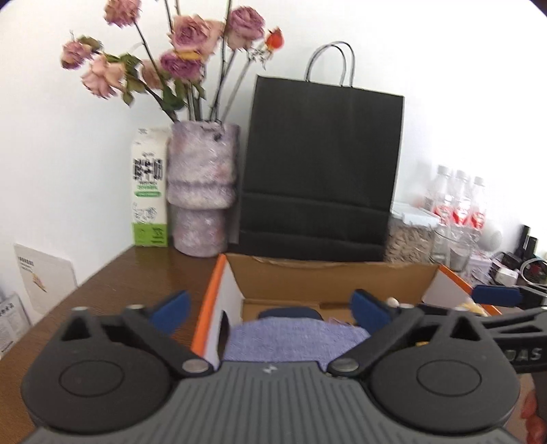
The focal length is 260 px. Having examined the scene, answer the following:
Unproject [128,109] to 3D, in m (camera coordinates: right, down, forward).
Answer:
(-0.337, -0.283, 0.488)

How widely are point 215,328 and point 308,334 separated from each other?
80 millimetres

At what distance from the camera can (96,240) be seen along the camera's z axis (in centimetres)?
59.8

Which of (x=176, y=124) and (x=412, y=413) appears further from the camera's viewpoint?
(x=176, y=124)

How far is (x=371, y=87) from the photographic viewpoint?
44.5cm

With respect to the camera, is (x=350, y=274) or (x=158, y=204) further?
(x=158, y=204)

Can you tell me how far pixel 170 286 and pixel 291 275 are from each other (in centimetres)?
18.0

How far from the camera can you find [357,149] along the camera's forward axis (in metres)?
0.383

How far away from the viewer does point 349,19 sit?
1.302 ft

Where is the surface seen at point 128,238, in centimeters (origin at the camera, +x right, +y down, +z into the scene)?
(-36.8, 2.5, 58.5)

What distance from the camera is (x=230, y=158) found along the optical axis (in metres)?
0.420

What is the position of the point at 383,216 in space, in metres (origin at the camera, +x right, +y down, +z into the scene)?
(0.191, -0.022, 0.406)

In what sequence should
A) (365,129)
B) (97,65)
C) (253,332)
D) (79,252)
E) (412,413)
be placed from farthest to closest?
1. (79,252)
2. (365,129)
3. (97,65)
4. (253,332)
5. (412,413)

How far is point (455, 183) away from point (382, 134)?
258 mm

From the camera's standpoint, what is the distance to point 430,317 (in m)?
0.082

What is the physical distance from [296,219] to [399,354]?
0.370 meters

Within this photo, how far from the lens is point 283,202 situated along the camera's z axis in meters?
0.419

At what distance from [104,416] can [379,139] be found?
0.439m

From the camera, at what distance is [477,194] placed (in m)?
0.455

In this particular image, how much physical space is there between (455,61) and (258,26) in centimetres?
49.5

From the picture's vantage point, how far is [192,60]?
0.278m

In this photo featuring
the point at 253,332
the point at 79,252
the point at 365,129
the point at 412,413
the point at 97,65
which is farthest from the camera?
the point at 79,252

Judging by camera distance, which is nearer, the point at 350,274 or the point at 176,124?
the point at 350,274
